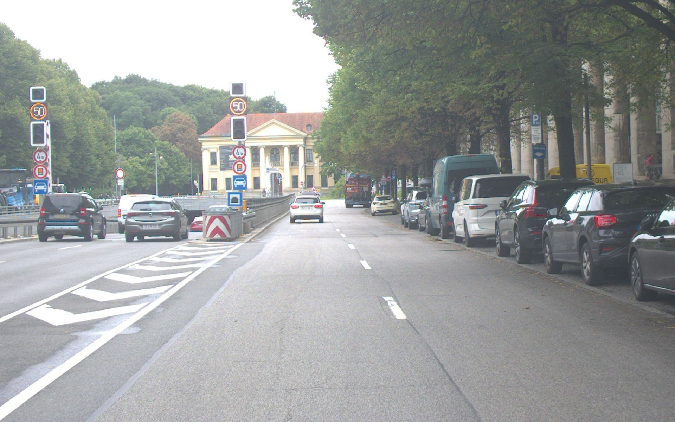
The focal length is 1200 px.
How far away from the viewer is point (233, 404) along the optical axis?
862cm

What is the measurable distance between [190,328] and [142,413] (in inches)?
205

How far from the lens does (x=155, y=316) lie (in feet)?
48.8

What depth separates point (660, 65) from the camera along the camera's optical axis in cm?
2816

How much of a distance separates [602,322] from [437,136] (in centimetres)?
5385

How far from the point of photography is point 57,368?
34.5ft

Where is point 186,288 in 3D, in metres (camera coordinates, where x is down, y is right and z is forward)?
(1.28, -2.36, 19.10)

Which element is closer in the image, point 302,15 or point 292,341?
point 292,341

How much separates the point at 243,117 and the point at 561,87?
827 inches

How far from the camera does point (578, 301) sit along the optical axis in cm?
1663

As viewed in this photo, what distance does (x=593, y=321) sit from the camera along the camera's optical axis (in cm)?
1399

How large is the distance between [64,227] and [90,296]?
22389 mm

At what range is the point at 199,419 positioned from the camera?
804 cm

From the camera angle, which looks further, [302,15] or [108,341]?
[302,15]

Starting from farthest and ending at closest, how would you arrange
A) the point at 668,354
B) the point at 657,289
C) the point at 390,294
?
1. the point at 390,294
2. the point at 657,289
3. the point at 668,354

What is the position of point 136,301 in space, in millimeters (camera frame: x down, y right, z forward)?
(1339, -2821, 17096)

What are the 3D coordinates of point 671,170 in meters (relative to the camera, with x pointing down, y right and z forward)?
(-1.72, 16.06, 57.58)

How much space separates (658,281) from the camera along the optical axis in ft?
49.2

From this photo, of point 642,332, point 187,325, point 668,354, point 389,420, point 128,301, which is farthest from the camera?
point 128,301

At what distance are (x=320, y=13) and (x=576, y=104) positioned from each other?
12156 mm

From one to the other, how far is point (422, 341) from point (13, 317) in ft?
18.5

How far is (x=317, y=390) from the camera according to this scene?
9202mm

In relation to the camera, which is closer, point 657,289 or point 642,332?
point 642,332
